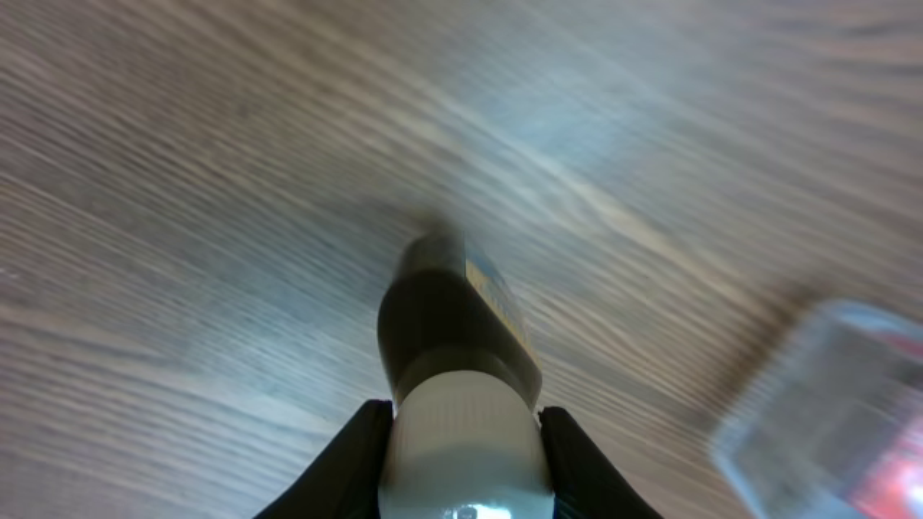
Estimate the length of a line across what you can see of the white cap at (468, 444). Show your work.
True size: about 2.7 cm
Endpoints: (390, 444), (541, 444)
Size in the image = 541 - 390 = 151 px
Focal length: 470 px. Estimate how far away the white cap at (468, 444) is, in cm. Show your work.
Depth = focal length * true size / size in the image = 470 * 2.7 / 151 = 8.4 cm
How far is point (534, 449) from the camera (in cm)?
8.3
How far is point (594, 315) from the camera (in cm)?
22.4
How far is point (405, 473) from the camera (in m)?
0.077
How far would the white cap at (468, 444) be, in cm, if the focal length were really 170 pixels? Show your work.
Depth = focal length * true size / size in the image = 170 * 2.7 / 151 = 3.0 cm
